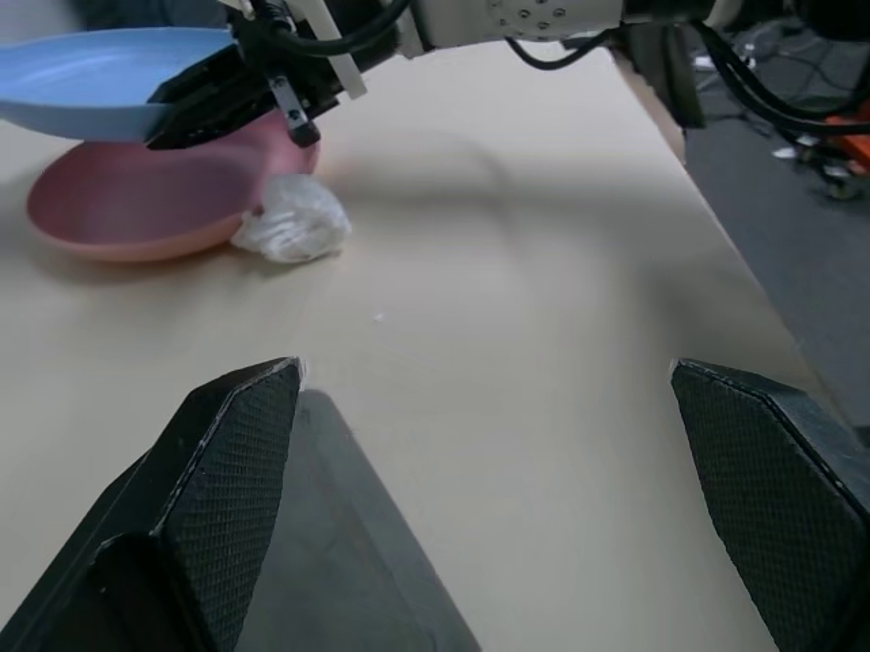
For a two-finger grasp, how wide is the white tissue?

I'd say 5 cm.

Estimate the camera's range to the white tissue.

About 30 cm from the camera.

